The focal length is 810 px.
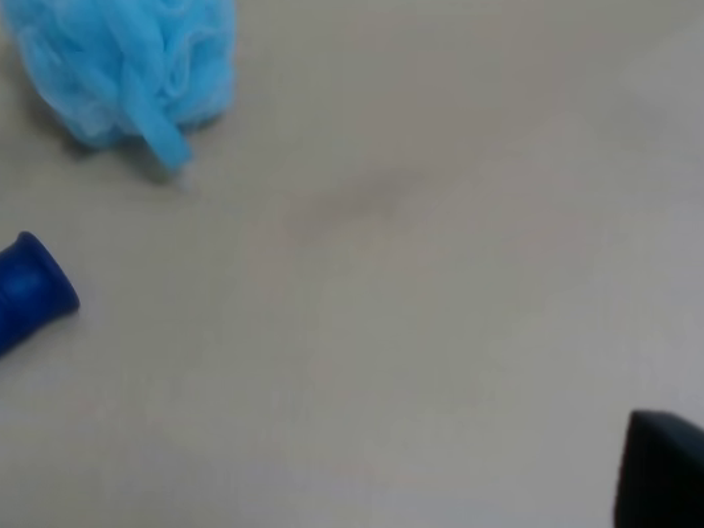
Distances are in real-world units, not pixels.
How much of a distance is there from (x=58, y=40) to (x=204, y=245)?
0.443 feet

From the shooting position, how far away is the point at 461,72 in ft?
1.813

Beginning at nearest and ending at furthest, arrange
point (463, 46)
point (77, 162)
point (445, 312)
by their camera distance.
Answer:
point (445, 312)
point (77, 162)
point (463, 46)

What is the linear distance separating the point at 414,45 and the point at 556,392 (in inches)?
10.79

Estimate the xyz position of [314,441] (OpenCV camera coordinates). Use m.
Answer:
(-0.018, 0.086, 0.391)

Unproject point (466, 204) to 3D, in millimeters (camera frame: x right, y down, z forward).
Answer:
(68, -35, 483)

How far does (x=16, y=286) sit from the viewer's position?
1.307 ft

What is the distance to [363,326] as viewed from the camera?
0.431m

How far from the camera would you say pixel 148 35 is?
44.4 centimetres

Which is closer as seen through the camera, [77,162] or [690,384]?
[690,384]

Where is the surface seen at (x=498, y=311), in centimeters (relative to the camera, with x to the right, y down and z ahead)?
(7.9, 2.6, 43.7)

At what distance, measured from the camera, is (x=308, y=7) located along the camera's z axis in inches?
23.36

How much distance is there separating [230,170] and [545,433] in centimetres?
24.2

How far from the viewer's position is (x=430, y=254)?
0.460 meters

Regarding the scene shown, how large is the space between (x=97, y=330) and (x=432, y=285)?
7.15 inches

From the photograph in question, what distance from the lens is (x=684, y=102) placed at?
535 millimetres

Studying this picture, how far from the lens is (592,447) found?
0.390 meters

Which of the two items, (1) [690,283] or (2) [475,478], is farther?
(1) [690,283]

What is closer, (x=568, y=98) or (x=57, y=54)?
(x=57, y=54)

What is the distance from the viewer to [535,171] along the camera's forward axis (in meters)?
0.499

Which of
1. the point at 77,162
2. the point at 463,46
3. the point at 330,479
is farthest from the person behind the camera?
the point at 463,46

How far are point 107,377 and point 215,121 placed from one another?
190 mm

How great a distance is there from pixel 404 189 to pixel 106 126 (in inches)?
6.98
